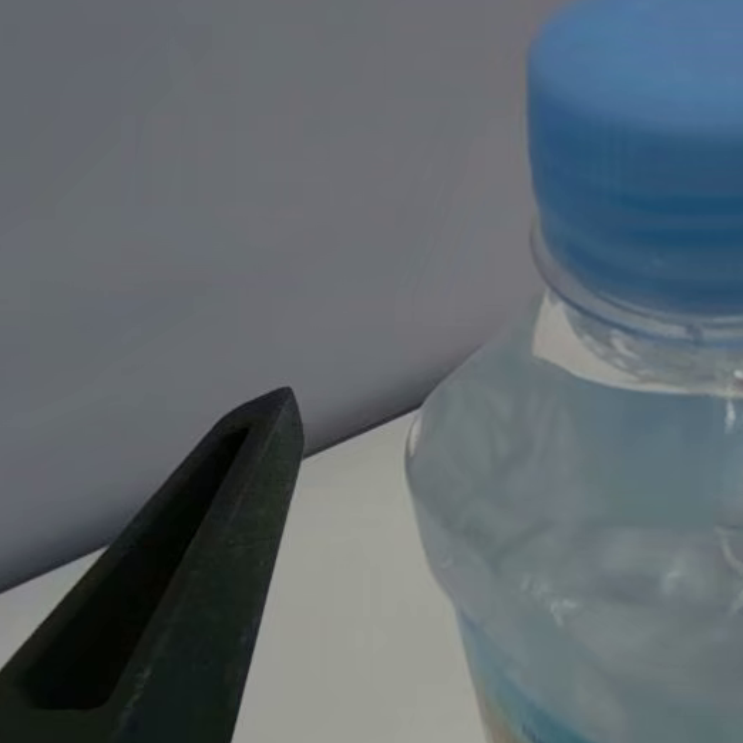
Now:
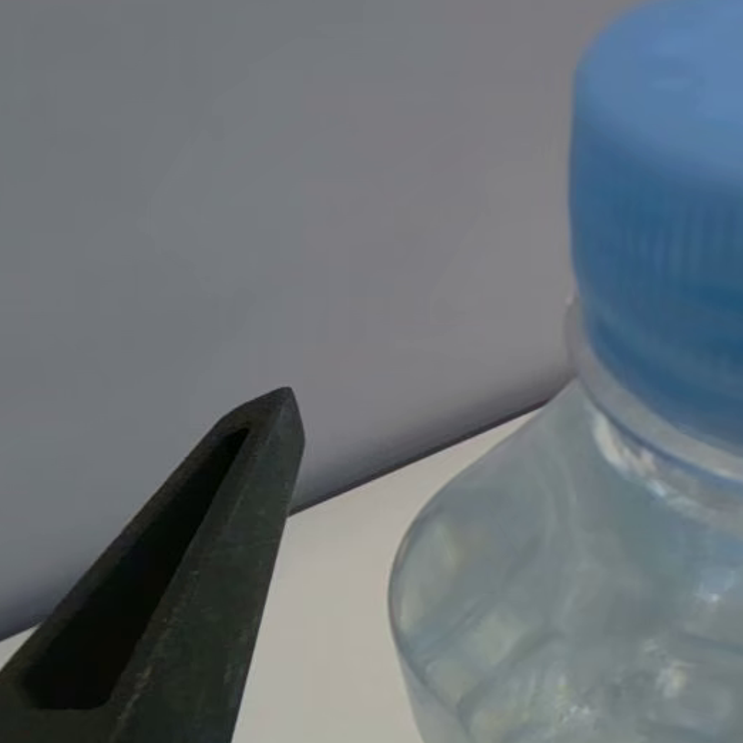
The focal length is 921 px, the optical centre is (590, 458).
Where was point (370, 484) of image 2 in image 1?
[384, 427]
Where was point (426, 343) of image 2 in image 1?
[433, 296]
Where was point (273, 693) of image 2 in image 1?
[302, 610]
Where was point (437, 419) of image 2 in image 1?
[445, 367]
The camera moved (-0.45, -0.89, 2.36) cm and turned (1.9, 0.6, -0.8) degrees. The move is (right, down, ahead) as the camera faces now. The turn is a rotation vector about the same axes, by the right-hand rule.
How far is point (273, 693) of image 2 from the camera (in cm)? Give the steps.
Same point in image 1: (302, 610)
Lens distortion: small
Corrected for the turn = (302, 610) rotated by (-1.9, -0.6, 0.8) degrees = (287, 638)
Parallax in y = 638 - 693 = -55 px
Pixels from centre = 638 - 458 = 180 px
Depth = (focal length * move down - pixels from centre * move ahead) / parallax = (921 * (-0.89) - 180 * 2.36) / (-55) = (-819.69 - 424.8) / (-55) = -1244.49 / (-55) = 22.6 cm
